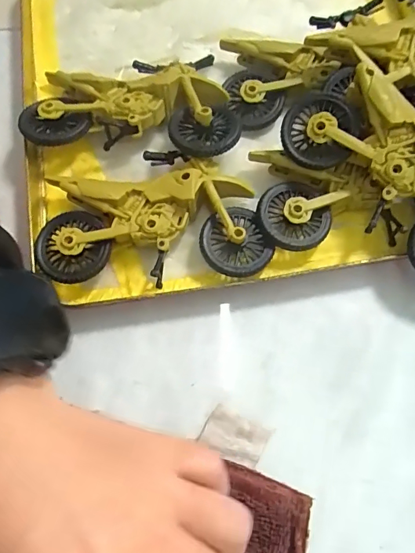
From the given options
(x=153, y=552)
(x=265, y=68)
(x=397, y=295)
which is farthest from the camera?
(x=265, y=68)

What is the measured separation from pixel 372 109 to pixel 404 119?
0.018 meters

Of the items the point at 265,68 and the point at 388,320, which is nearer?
the point at 388,320

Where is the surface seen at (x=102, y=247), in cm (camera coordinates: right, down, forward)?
(-5.4, -1.5, 22.7)

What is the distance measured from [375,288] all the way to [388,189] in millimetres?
52

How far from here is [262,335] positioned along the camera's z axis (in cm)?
22.7

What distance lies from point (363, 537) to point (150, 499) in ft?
0.349

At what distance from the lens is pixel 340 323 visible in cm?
22.8

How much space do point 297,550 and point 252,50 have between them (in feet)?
0.847

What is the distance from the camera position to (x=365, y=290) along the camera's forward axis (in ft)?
0.763

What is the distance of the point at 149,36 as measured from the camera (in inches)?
10.96

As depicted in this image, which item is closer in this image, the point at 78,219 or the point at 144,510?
the point at 144,510

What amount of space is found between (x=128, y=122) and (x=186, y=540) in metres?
0.195

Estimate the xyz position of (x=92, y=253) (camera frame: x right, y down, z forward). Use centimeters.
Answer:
(-5.9, -1.2, 22.7)

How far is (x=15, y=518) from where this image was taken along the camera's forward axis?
0.139 metres

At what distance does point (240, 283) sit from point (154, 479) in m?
0.102

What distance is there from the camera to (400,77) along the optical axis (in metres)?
0.237

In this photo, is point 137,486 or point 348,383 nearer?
point 137,486

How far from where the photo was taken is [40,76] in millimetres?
269

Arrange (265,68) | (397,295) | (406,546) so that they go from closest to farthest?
(406,546) < (397,295) < (265,68)

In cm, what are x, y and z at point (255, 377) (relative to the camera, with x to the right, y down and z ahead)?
(2.4, 5.0, 22.0)

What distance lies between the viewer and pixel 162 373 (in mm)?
222

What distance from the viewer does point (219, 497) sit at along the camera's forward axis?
16.9cm
